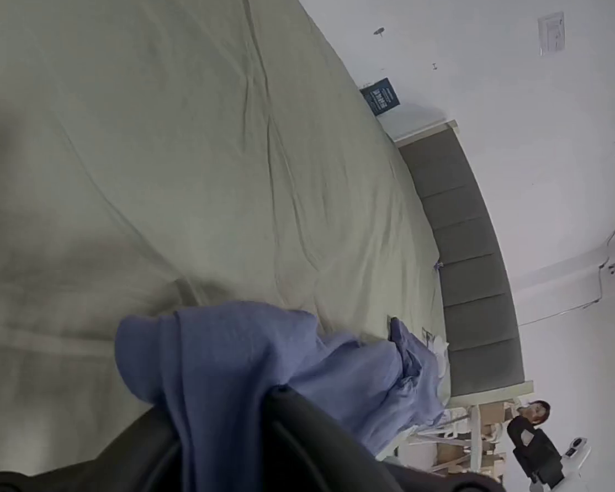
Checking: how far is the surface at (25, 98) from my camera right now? 93 millimetres
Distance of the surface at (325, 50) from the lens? 786 millimetres
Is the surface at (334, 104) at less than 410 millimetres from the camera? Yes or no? No
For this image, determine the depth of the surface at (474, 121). 1432 millimetres
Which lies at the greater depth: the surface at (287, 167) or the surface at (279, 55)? The surface at (279, 55)
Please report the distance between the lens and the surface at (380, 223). 600 millimetres
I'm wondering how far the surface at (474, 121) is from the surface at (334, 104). 1230 millimetres
